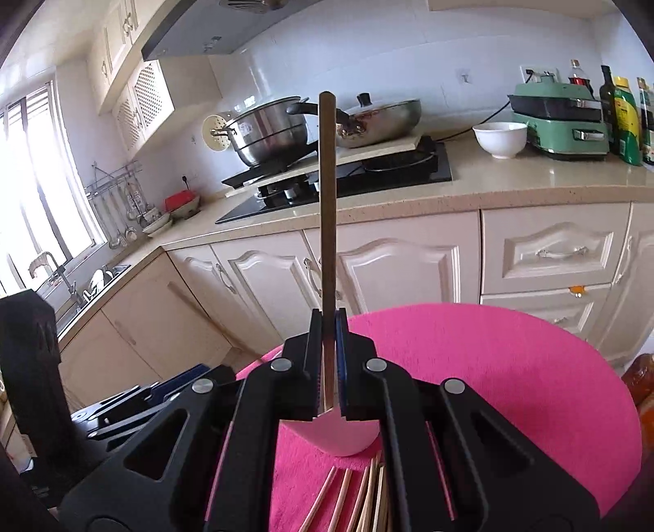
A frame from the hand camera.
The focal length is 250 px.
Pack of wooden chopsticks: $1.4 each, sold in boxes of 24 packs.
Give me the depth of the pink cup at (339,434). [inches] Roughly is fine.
6 inches

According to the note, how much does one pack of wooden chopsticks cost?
$1.4

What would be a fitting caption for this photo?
A black gripper holds a wooden stick above a bright pink round surface in a kitchen with white cabinets.

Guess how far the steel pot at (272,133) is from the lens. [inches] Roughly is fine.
29 inches

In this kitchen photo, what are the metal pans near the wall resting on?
The metal pans are resting on a board laid over the black stove.

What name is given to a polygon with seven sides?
A heptagon

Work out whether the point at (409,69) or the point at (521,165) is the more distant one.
the point at (409,69)

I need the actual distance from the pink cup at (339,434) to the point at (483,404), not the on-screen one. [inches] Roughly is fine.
6 inches

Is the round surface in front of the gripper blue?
No, it's pink.

